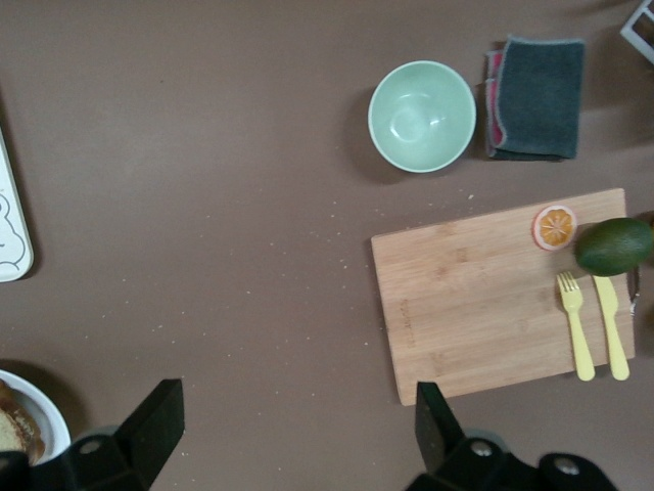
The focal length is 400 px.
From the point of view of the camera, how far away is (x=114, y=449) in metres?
0.11

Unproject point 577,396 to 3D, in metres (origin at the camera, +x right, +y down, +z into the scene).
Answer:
(0.354, 0.213, 0.558)

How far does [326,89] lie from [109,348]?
443 millimetres

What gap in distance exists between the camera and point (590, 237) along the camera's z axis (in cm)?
47.7

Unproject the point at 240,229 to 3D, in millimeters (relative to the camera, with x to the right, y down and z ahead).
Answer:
(-114, -23, 509)

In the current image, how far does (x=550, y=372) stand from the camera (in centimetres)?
53.9

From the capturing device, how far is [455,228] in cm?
50.2

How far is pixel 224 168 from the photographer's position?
49.6cm

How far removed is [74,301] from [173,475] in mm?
283

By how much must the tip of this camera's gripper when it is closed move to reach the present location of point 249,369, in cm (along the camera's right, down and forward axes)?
(-9.8, 10.8, 37.6)

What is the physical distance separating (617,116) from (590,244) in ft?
0.57

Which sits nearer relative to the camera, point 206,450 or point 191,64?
point 191,64

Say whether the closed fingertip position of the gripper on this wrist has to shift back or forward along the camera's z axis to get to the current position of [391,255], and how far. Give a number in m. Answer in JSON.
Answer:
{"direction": "forward", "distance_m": 0.341}

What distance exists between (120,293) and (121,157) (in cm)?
17.6

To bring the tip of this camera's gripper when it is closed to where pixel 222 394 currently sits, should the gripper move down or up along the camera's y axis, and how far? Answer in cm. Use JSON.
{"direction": "down", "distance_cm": 14.3}

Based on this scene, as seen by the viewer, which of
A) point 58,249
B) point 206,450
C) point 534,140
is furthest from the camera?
point 206,450

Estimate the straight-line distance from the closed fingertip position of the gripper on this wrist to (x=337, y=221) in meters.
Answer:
0.36

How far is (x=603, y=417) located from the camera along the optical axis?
1.854 feet

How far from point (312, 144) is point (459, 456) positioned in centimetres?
43.6

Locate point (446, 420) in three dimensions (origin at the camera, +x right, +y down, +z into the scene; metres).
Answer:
(0.035, 0.052, 0.118)

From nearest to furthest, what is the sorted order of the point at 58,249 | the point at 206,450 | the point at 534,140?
the point at 534,140
the point at 58,249
the point at 206,450

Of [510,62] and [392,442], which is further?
[392,442]

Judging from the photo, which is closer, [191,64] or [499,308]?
[191,64]

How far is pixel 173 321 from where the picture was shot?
1.724 feet

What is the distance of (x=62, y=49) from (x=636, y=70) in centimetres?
70.2

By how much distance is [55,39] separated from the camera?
0.47m

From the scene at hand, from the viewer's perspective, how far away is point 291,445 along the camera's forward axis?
560mm
